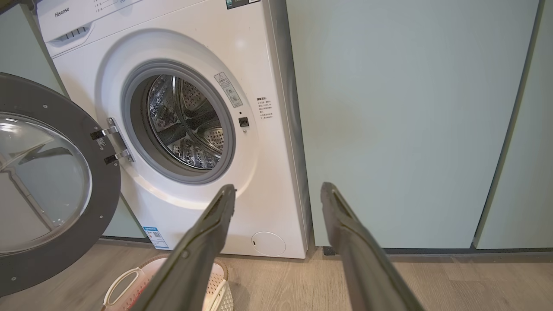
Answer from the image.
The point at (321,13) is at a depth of 14.5 in.
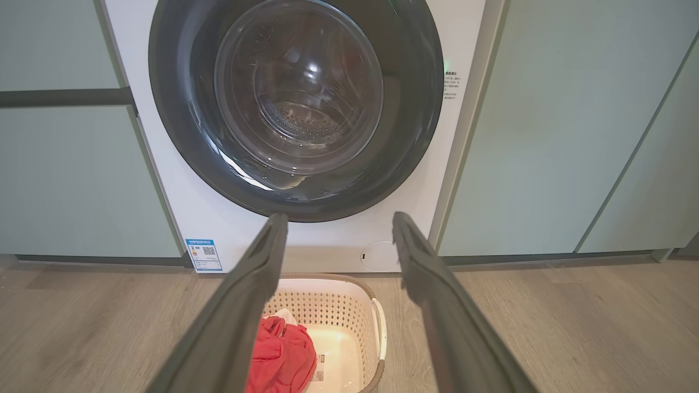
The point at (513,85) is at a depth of 19.2 in.
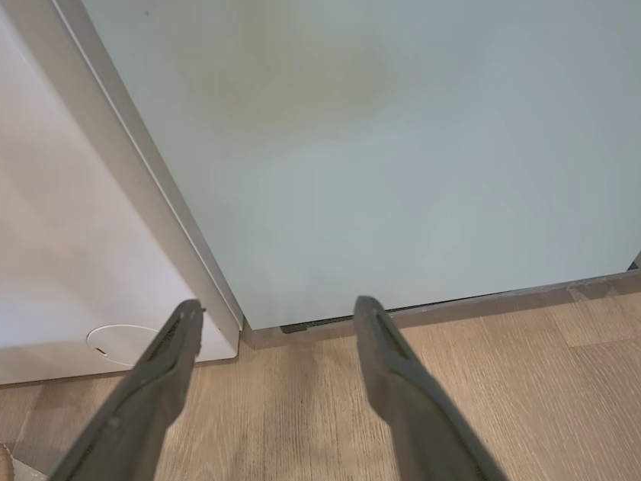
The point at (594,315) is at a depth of 18.9 in.
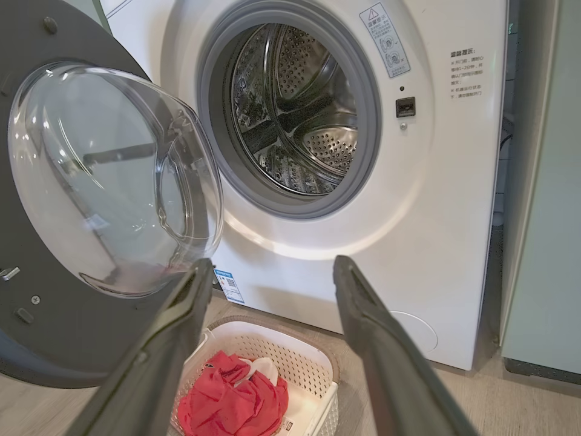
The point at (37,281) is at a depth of 8.9 in.
